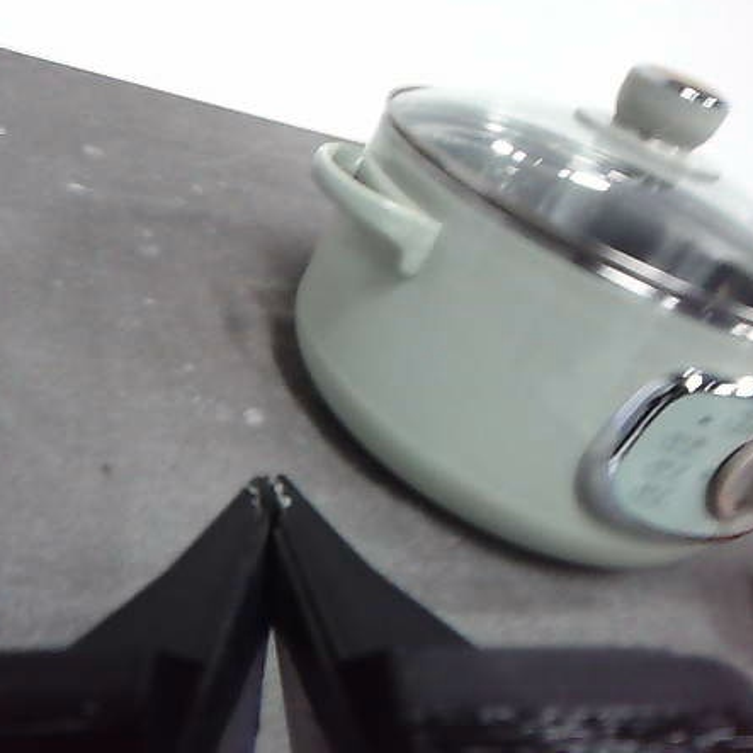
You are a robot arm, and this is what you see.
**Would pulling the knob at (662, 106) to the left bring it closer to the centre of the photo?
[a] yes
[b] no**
[a] yes

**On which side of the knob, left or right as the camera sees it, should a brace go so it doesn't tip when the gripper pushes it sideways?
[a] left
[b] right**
[b] right

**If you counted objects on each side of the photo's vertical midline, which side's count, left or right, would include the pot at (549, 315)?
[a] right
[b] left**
[a] right

